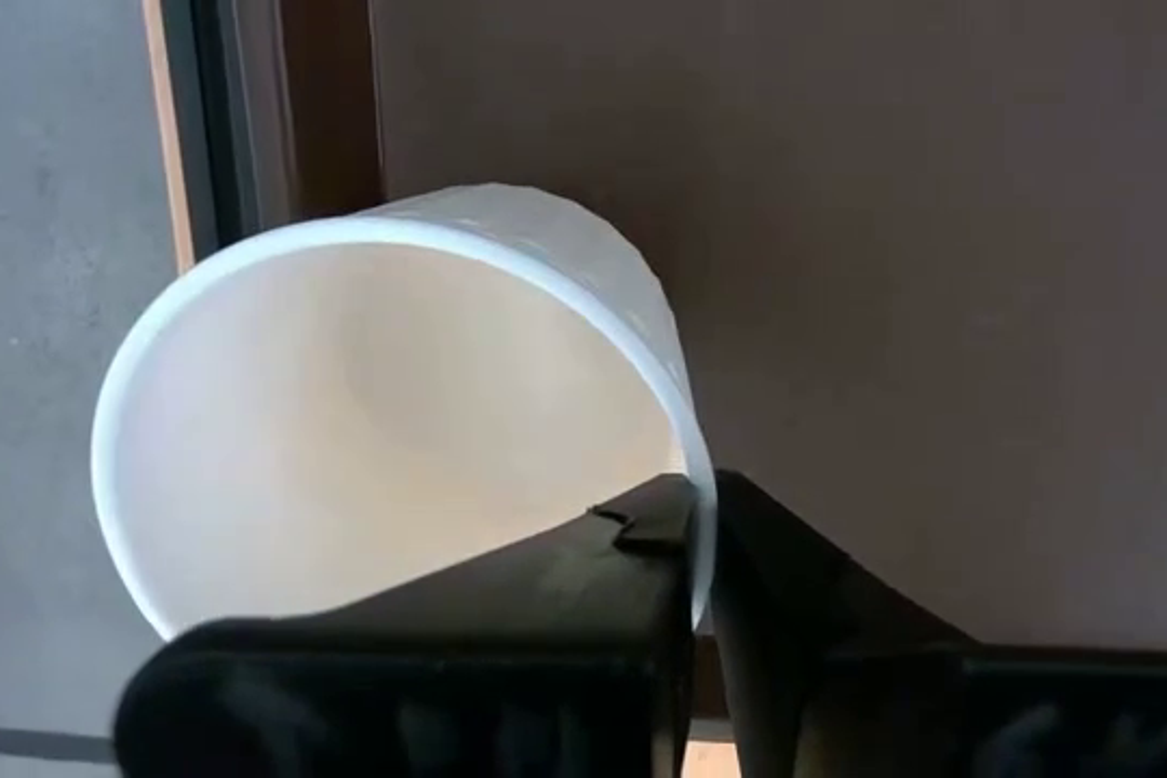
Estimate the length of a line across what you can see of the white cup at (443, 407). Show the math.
True span: about 8.5 cm
Edges: (96, 418), (690, 400)
Apparent span = sqrt((690 - 96)^2 + (418 - 400)^2) = 594 px
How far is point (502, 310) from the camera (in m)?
0.152
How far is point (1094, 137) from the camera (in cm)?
16.1
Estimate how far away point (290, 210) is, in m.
0.165
